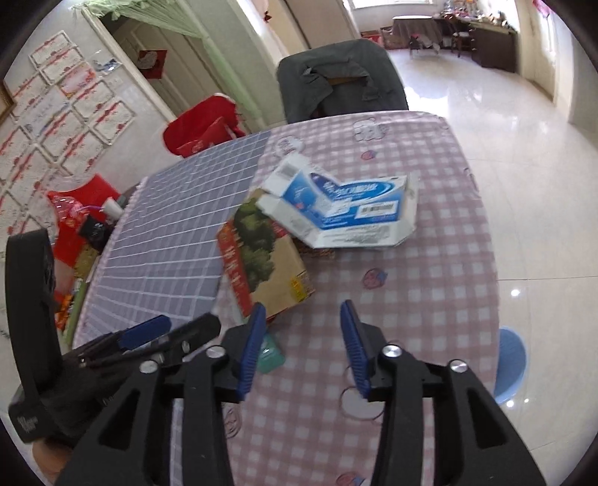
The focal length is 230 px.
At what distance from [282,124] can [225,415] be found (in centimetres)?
242.1

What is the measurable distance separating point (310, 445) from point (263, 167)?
43.7cm

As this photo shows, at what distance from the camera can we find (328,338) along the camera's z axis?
0.22 m

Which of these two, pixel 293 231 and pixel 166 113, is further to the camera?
pixel 166 113

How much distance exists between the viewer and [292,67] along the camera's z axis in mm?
746

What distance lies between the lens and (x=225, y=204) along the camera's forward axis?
1.324 feet

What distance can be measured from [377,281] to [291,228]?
0.11 metres

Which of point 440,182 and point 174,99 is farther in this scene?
point 174,99

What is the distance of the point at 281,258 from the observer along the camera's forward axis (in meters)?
0.23

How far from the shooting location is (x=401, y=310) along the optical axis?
8.00 inches

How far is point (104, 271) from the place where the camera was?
55.4 centimetres

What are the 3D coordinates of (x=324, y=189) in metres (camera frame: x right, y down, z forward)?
(0.031, -0.081, 0.293)

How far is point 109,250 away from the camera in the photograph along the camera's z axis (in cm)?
60.8

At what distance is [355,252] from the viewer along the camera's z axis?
0.26 metres

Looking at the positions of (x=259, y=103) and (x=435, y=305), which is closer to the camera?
(x=435, y=305)

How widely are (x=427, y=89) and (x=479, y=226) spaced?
2418mm

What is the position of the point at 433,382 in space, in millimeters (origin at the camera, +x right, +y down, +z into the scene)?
(46, 46, 61)
